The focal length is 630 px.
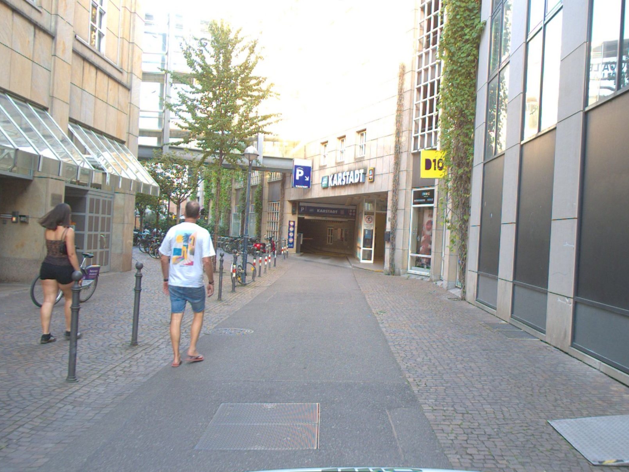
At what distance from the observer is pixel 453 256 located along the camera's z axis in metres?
18.9

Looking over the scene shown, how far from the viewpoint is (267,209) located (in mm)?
44472

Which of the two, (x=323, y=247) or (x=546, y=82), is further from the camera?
(x=323, y=247)

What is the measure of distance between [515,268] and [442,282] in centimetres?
984

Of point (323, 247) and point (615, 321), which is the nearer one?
point (615, 321)

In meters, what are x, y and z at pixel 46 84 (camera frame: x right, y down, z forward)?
(-6.03, -3.26, 14.54)

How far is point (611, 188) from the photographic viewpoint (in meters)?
7.46

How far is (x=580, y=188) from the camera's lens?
8329 mm

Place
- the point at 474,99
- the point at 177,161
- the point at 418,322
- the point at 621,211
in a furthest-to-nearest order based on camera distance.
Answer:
the point at 177,161
the point at 474,99
the point at 418,322
the point at 621,211

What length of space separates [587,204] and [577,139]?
97 cm

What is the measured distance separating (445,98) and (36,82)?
378 inches

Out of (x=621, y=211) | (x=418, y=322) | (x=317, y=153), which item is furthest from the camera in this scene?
(x=317, y=153)

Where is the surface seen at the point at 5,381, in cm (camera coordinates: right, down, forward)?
(-303, 136, 636)

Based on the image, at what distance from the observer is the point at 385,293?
666 inches

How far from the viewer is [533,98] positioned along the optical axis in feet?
35.6

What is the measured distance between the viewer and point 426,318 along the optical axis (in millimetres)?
11708

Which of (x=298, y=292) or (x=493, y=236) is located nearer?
(x=493, y=236)

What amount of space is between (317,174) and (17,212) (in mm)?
20988

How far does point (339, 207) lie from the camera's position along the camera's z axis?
39429 mm

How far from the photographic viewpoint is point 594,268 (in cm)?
783

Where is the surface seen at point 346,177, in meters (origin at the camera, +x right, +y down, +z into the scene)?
(1.55, -2.66, 30.18)

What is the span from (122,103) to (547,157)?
44.9 ft

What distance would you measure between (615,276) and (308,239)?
38827 mm
